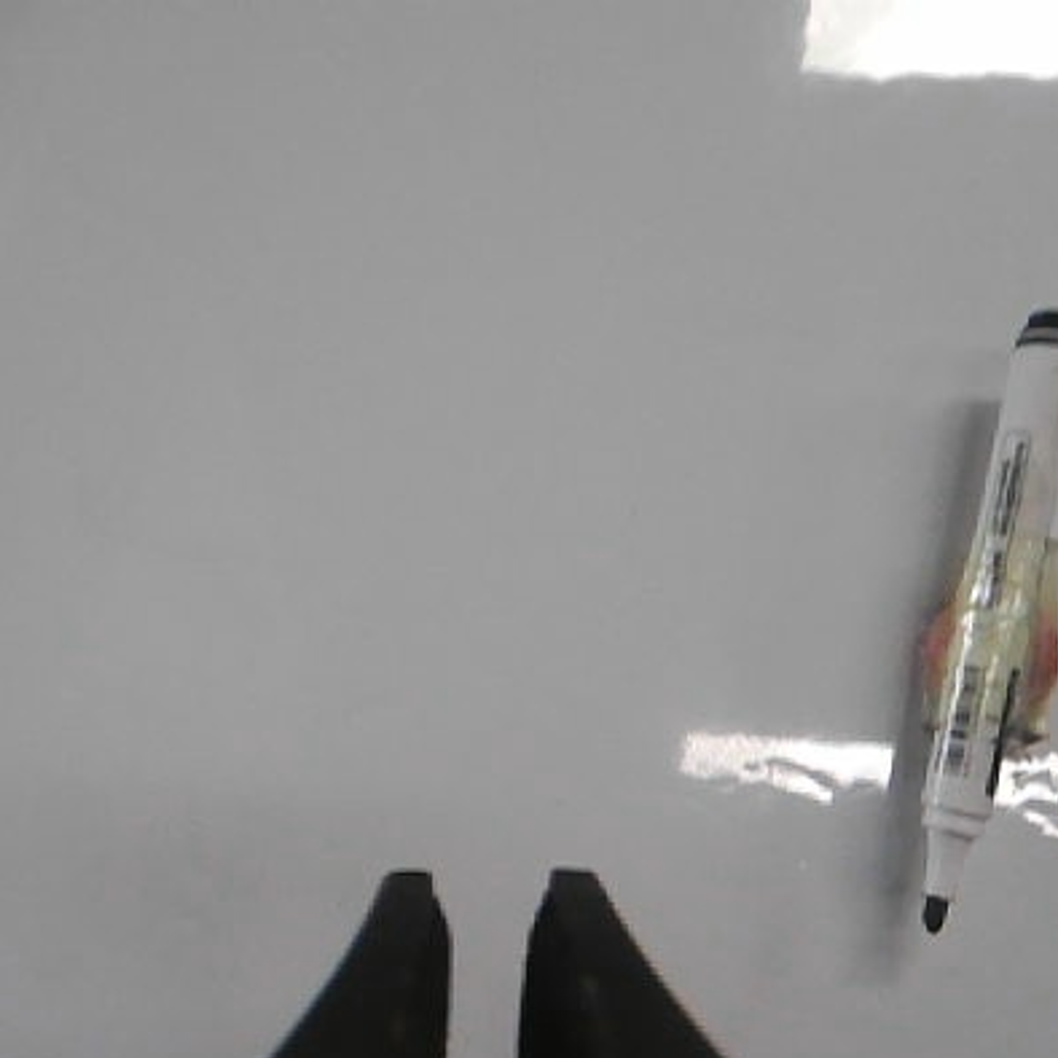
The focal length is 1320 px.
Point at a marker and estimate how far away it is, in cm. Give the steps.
Position in the image: (1002, 645)
Edge pixels: (966, 859), (1055, 310)
Span in the image = √((1055 − 966)² + (859 − 310)²) = 556 px
Real span ≈ 12.3 cm
Distance from the camera = focal length × real span ÷ span in the image = 1320 × 12.3 ÷ 556 = 29.2 cm
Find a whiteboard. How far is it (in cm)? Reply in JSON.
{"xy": [237, 457], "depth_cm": 33.2}
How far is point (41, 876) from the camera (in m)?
0.320
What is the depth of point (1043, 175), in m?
0.328
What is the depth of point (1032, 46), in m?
0.333
